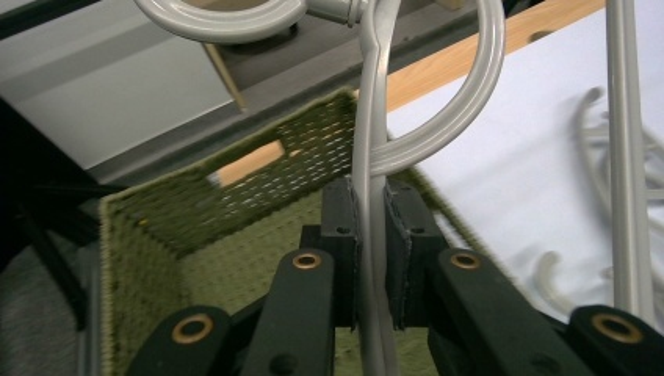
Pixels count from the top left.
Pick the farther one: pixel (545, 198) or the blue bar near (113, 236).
Not in the image.
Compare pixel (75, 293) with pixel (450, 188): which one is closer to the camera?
pixel (450, 188)
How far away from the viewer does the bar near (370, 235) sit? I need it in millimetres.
94
